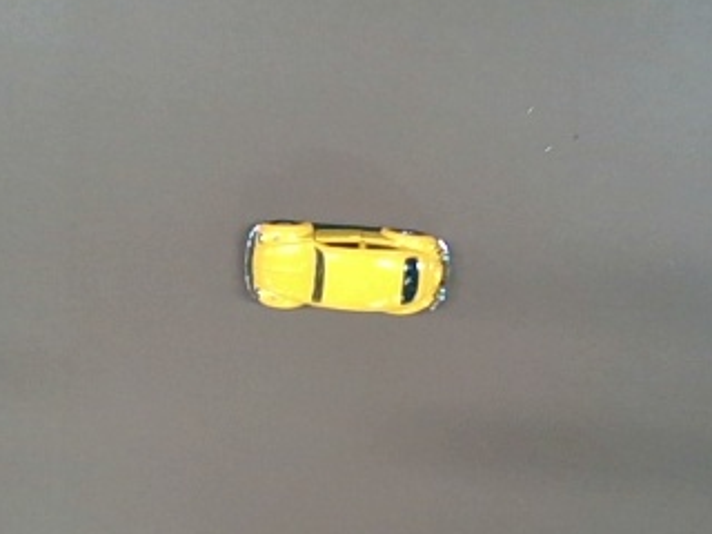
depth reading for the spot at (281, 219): 49 centimetres
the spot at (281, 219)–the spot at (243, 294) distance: 5 centimetres
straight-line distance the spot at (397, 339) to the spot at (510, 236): 9 centimetres
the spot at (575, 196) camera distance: 50 centimetres
